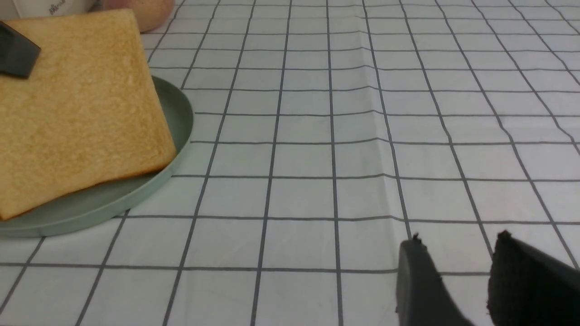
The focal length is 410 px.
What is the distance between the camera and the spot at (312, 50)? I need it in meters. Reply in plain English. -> It's 0.452 metres away.
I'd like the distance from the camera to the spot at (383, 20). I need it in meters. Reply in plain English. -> The depth is 0.502 metres.
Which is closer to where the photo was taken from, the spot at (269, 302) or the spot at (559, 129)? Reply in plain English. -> The spot at (269, 302), by the look of it.
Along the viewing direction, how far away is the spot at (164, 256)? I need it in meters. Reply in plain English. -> The depth is 0.260 metres.
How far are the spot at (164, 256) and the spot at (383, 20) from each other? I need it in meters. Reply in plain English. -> Roughly 0.388 metres in a straight line.
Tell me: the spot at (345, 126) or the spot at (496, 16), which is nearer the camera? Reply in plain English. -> the spot at (345, 126)
